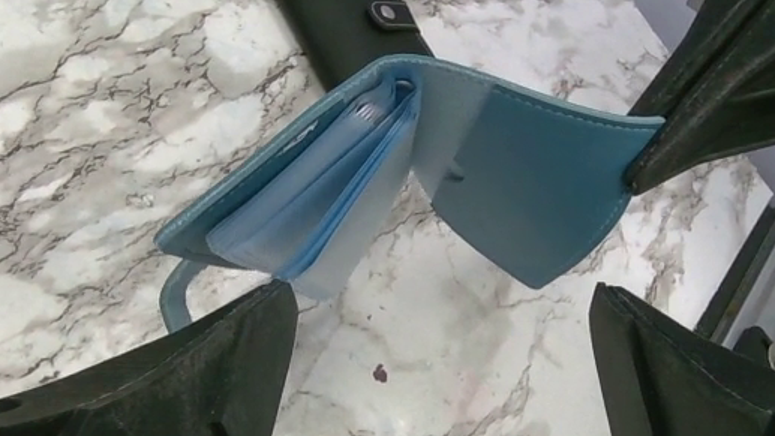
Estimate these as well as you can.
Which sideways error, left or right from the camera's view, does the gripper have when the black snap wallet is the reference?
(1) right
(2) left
(1) right
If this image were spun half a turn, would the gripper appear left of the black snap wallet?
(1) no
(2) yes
(2) yes
